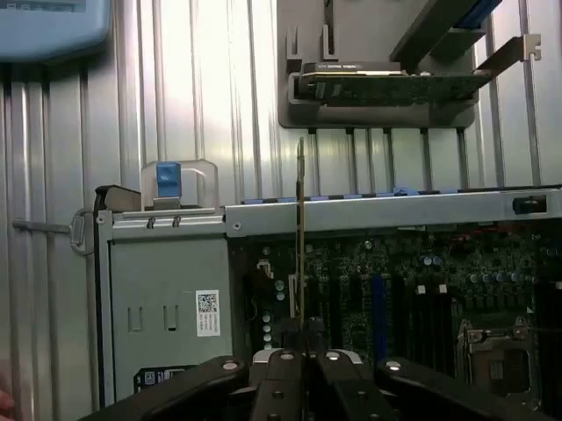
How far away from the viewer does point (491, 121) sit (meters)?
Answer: 0.366 m
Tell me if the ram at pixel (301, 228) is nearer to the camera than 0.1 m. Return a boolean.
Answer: false
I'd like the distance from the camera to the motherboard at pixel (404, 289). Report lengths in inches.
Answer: 13.5 in
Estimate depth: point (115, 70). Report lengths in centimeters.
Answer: 36.1 cm
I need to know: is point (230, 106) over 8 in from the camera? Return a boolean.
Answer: true
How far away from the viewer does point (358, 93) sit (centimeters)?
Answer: 31.8 cm
